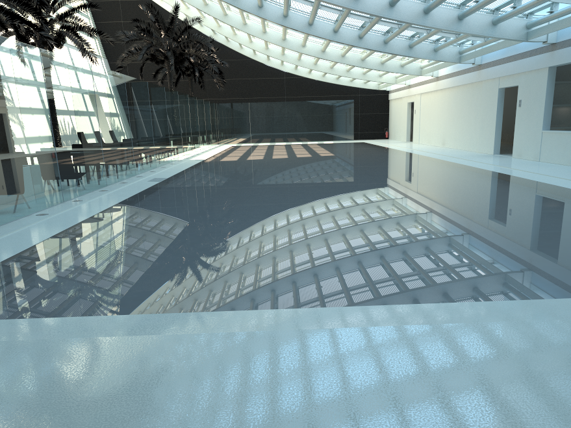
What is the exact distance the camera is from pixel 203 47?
1479 inches

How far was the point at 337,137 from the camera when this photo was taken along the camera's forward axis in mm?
40202

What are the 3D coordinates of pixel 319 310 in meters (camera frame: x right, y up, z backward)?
(0.25, -0.72, -4.19)

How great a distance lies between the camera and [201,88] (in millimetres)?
39673

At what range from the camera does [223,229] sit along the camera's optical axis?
7.79m

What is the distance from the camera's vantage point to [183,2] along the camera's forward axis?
32.2 metres

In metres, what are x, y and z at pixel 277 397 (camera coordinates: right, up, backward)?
(-0.04, -0.91, -2.74)

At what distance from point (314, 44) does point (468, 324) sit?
2603 cm

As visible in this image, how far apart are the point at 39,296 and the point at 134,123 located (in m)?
12.6

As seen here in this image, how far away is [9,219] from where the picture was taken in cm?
869

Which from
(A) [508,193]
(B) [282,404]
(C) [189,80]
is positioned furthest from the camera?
(C) [189,80]

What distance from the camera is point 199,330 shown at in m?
3.81

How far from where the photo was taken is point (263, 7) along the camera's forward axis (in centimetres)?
2217

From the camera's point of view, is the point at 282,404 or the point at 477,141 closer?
the point at 282,404

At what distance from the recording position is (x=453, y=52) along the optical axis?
2246cm

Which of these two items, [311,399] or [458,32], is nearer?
[311,399]

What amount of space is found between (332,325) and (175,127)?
20.7m

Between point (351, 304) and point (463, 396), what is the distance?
5.65 feet

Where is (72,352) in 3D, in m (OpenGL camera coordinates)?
(-1.32, -0.85, -3.44)

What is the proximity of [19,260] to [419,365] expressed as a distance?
16.2 ft

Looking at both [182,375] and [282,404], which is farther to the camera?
[182,375]

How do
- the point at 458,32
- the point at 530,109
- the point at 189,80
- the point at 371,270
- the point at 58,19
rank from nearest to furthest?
the point at 371,270 < the point at 458,32 < the point at 530,109 < the point at 58,19 < the point at 189,80

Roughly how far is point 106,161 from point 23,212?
4801 mm
